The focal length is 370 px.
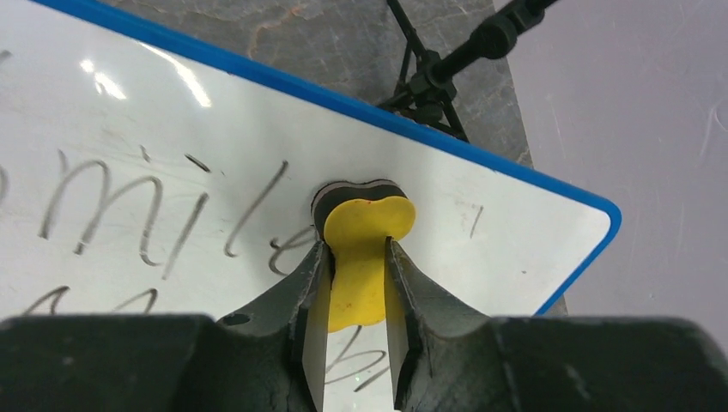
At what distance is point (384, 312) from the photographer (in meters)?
0.168

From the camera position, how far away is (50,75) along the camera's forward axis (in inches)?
4.29

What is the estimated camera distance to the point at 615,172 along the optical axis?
1.211 feet

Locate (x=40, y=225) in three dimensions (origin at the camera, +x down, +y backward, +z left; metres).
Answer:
(0.007, -0.136, 0.119)

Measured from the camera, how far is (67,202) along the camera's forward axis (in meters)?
0.133

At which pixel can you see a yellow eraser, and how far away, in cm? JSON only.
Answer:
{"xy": [365, 223], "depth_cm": 14.2}

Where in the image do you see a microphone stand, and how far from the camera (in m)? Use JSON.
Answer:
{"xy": [446, 69], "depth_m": 0.256}

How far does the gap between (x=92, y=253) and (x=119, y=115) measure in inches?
2.49

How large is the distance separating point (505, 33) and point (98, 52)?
175 mm

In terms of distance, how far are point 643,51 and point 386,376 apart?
35.4cm

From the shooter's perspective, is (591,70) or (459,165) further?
(591,70)

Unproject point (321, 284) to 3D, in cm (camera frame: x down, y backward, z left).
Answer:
(2.2, -10.7, 1.2)

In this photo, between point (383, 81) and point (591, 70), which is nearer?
point (383, 81)

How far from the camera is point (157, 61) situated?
112mm

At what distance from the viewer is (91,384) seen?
0.030 meters

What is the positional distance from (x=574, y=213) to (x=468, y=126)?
20.5cm

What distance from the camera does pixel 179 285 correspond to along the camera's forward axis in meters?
0.165

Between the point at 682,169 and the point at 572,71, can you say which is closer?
the point at 682,169

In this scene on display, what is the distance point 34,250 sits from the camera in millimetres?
142
